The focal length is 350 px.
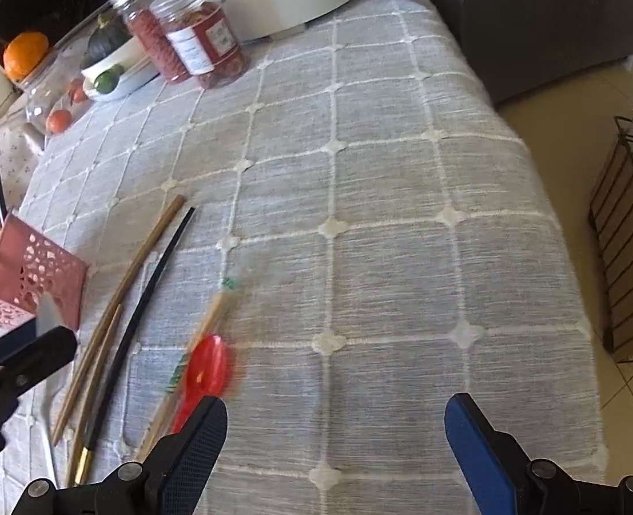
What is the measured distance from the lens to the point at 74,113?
443 millimetres

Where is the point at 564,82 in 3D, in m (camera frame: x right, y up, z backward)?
(0.562, 0.440, -0.601)

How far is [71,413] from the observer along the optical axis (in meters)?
0.21

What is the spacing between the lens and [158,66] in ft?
1.13

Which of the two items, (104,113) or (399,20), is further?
(104,113)

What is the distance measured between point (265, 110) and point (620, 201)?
0.43m

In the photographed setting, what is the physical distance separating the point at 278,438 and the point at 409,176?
0.17 m

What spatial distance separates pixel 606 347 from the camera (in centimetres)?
37.2

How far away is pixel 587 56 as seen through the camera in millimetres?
545

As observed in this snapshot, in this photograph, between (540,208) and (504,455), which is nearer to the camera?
(504,455)

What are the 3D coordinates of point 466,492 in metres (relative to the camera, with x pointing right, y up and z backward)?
(0.068, -0.106, -0.124)

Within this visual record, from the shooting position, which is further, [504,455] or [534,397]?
[534,397]

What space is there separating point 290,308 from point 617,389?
49.9 centimetres

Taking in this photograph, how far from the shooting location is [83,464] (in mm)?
182

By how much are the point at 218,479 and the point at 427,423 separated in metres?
0.12

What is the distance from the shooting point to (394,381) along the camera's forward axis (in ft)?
0.53

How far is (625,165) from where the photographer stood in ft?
0.98

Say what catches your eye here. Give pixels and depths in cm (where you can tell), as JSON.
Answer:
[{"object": "red spoon", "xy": [207, 368], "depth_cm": 18.3}, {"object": "pink holder", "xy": [27, 277]}]
